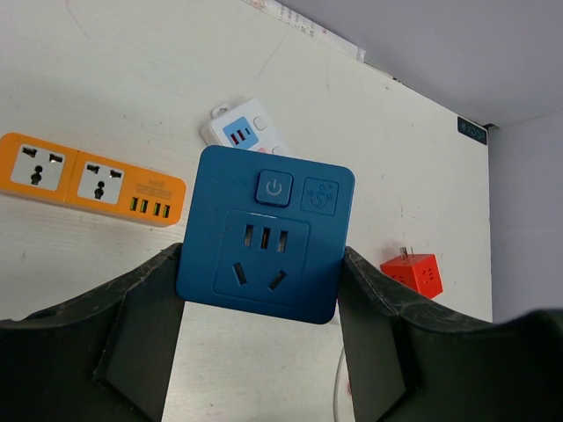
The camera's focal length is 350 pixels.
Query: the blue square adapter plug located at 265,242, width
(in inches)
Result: 2.3 in.
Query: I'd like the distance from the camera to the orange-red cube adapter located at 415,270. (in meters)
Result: 0.484 m.
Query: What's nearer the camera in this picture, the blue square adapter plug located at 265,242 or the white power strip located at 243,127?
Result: The blue square adapter plug.
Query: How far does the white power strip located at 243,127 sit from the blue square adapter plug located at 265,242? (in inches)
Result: 11.7 in.
